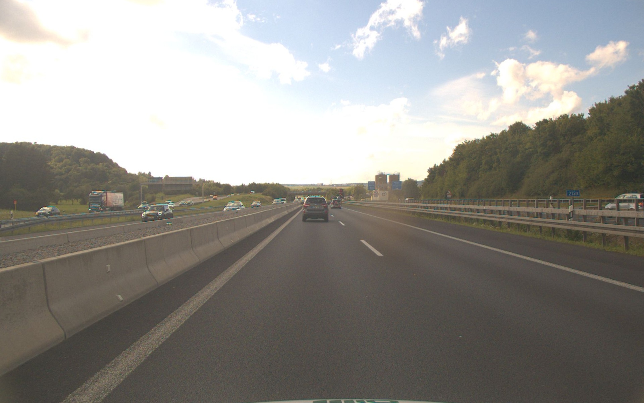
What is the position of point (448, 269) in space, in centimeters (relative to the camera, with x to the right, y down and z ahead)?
(269, 151, 1200)

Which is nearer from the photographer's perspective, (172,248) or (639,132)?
(172,248)

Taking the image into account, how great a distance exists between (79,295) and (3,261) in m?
2.92

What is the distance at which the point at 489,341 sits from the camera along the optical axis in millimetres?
5921

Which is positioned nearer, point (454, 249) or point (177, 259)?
point (177, 259)

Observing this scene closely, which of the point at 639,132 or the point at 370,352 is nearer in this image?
the point at 370,352

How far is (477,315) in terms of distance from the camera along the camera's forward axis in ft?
23.7

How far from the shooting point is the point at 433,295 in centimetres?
894

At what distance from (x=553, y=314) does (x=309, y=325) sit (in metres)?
3.44

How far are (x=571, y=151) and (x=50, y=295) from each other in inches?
2928

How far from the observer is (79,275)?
6604mm

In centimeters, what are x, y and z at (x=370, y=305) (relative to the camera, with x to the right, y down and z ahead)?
(63, 150, 799)

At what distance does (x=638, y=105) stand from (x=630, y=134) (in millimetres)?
5346

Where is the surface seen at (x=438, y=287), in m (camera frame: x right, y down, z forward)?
(1.98, 1.52, 9.64)

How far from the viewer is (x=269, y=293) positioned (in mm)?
8939

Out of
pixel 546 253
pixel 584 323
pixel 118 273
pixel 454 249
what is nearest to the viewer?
pixel 584 323

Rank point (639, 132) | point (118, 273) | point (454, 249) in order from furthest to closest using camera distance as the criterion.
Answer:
1. point (639, 132)
2. point (454, 249)
3. point (118, 273)

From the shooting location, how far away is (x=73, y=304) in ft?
20.7

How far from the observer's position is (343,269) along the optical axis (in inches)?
473

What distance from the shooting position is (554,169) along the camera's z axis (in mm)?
71815

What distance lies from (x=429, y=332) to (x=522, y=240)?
1529 centimetres

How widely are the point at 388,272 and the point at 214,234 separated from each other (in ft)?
20.2

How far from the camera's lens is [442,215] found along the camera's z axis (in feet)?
140
